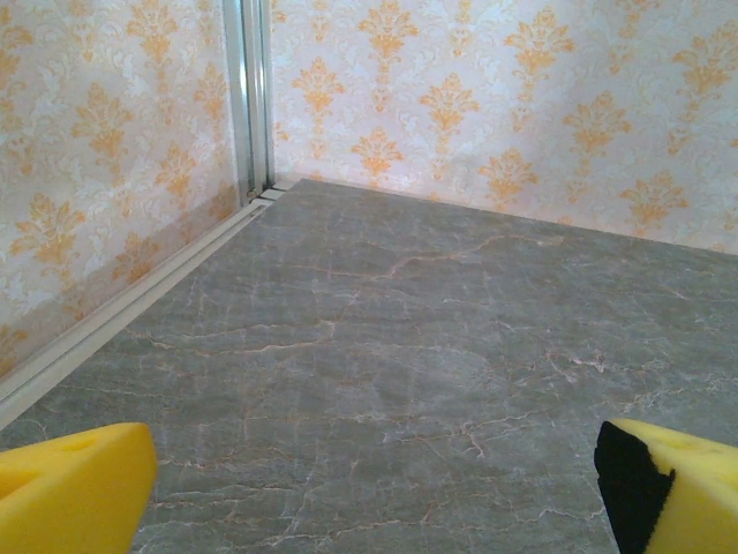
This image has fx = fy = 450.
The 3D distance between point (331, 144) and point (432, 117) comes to 12 cm.
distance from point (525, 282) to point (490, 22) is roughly 24 cm
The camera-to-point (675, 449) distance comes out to 7 cm.
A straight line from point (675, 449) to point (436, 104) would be 44 cm long.
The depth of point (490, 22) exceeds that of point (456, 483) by 20 cm.
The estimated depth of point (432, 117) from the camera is 47 cm.
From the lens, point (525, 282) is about 37 cm away.
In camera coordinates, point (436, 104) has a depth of 46 cm.
